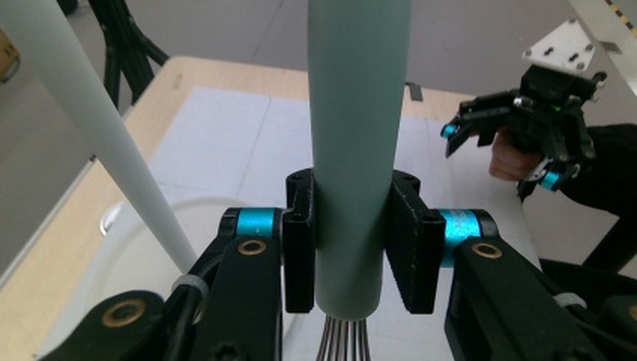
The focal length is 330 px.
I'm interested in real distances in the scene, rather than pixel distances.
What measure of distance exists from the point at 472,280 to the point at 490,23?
2529mm

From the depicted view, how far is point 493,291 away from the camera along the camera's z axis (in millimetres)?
56

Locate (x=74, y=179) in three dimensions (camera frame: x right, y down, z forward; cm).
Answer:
(-85.4, -0.3, 113.1)

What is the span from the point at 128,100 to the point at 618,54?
111.33 inches

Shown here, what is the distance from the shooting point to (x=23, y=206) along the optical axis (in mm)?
1052

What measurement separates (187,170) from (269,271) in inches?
15.83

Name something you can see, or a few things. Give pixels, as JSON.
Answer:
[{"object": "wires", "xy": [341, 342]}]

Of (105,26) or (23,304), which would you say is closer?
(23,304)

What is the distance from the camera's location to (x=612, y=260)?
516mm

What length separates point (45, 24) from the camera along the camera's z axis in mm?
111

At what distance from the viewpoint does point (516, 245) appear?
40.3cm

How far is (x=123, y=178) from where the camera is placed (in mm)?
181

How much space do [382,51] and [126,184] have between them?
0.172 m

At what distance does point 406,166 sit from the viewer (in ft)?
1.520

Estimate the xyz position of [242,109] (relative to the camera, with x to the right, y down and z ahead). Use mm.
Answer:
(-118, -111, 507)

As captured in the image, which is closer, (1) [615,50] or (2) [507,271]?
(2) [507,271]

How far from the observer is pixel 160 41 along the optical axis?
1.676 meters

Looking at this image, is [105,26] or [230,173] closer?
[230,173]
